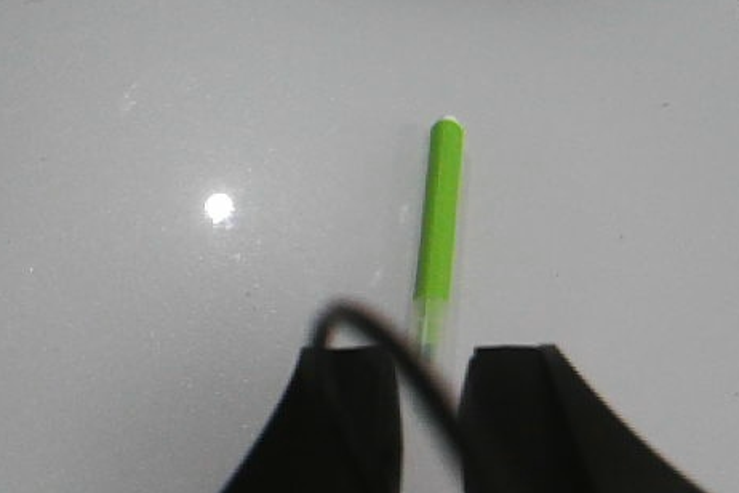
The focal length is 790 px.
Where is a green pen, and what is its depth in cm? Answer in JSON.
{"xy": [434, 284], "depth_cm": 34.0}
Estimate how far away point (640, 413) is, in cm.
32.2
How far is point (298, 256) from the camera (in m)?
0.356
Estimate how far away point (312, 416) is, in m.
0.096
